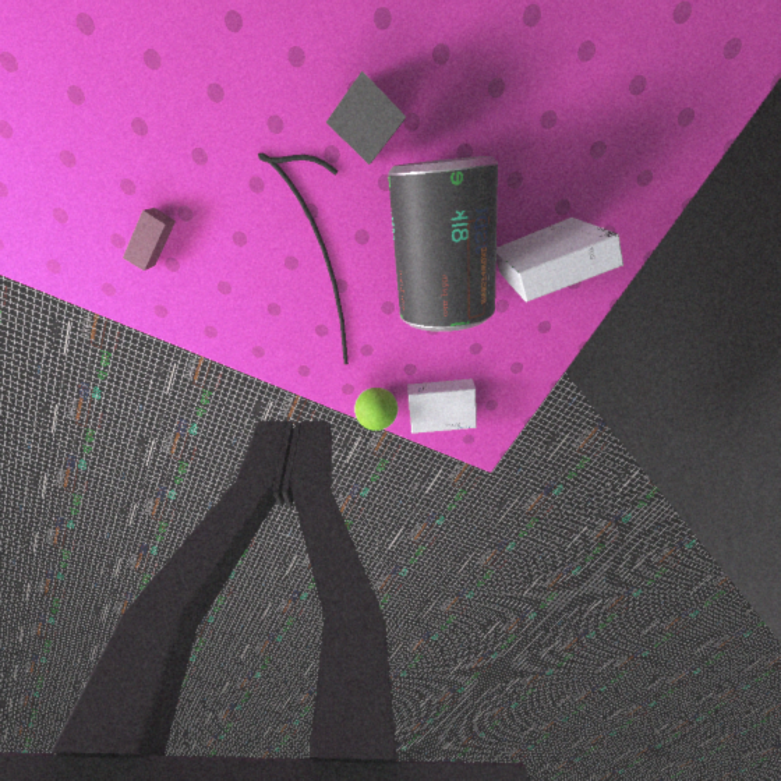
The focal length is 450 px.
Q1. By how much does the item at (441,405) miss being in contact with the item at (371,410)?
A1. About 0.4 inches

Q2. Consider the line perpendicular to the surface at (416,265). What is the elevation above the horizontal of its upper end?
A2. About 51°

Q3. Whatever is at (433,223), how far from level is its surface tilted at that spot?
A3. About 17°

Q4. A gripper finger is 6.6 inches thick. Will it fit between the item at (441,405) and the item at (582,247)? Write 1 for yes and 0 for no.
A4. 0

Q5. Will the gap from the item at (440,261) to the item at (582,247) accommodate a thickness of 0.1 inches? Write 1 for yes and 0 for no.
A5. 1

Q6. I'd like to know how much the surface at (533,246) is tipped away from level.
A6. About 90°

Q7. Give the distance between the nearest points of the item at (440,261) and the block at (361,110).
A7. About 0.5 inches

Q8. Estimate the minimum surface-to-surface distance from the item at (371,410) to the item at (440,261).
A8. About 3.0 inches

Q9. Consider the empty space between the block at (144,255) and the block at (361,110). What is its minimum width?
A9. About 5.7 inches

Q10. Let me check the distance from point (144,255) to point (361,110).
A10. About 7.8 inches

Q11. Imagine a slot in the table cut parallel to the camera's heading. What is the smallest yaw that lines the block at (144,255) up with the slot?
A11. About 36°

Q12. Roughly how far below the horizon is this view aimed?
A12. About 62°

